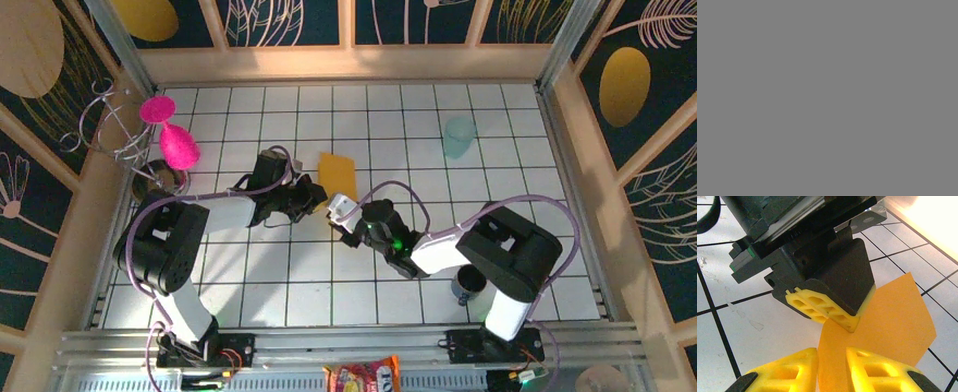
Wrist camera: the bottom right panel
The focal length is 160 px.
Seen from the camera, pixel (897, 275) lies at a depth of 29.1cm.
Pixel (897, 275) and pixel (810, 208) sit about 26.6cm from each other.
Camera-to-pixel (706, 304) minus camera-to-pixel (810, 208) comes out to 9.8cm.
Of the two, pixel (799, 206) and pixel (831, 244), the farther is pixel (831, 244).
